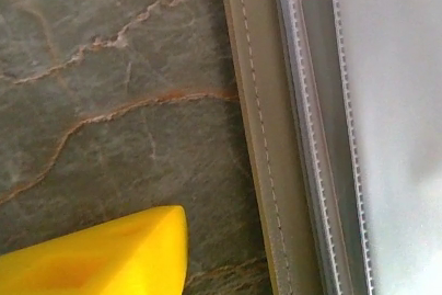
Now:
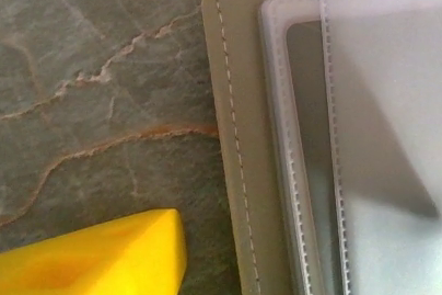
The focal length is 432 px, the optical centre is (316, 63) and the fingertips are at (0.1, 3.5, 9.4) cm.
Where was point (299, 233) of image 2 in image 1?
[318, 180]
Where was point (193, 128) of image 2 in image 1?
[207, 93]
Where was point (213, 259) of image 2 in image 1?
[230, 217]
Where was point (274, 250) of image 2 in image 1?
[293, 200]
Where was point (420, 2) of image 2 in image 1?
out of view
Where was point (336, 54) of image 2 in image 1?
[345, 19]
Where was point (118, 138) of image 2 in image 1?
[136, 102]
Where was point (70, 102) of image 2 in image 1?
[87, 67]
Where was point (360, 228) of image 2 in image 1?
[373, 185]
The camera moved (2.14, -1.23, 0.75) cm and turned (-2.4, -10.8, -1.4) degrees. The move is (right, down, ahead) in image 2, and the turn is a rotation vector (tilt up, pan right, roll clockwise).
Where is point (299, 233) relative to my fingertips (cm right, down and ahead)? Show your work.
Same point in image 1: (318, 180)
Lens distortion: small
Corrected for the turn = (318, 180) rotated by (2.4, 10.8, 1.4) degrees = (397, 164)
Disparity in x = 397 − 299 = 98 px
Pixels from centre = 397 − 316 = 81 px
Depth = (focal length × move right − pixels from centre × move ahead) / disparity = (432 × 2.14 − 81 × 0.75) / 98 = (924.48 − 60.75) / 98 = 863.73 / 98 = 8.8 cm
Right of the camera = (x − centre x) × depth / focal length = (299 − 316) × 8.8 / 432 = -0.3 cm
Down from the camera = (y − centre y) × depth / focal length = (233 − 63) × 8.8 / 432 = 3.5 cm
Offset = (right, down, depth) − fingertips = (-0.3, 3.5, 8.8) − (0.1, 3.5, 9.4) = (-0.4, 0.0, -0.6) cm
If I closed now, would that point be between the fingertips? yes
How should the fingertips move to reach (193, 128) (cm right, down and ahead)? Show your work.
Same point in image 1: (207, 93)
Lens distortion: small
Corrected for the turn = (207, 93) rotated by (2.4, 10.8, 1.4) degrees = (290, 73)
Disparity in x = 290 − 193 = 97 px
Pixels from centre = 290 − 316 = -26 px
Depth = (focal length × move right − pixels from centre × move ahead) / disparity = (432 × 2.14 − (-26) × 0.75) / 97 = (924.48 − (-19.5)) / 97 = 943.98 / 97 = 9.7 cm
Right of the camera = (x − centre x) × depth / focal length = (193 − 316) × 9.7 / 432 = -2.8 cm
Down from the camera = (y − centre y) × depth / focal length = (128 − 63) × 9.7 / 432 = 1.5 cm
Offset = (right, down, depth) − fingertips = (-2.8, 1.5, 9.7) − (0.1, 3.5, 9.4) = (-2.9, -2.0, 0.3) cm
If I closed now, would that point be between the fingertips? maybe
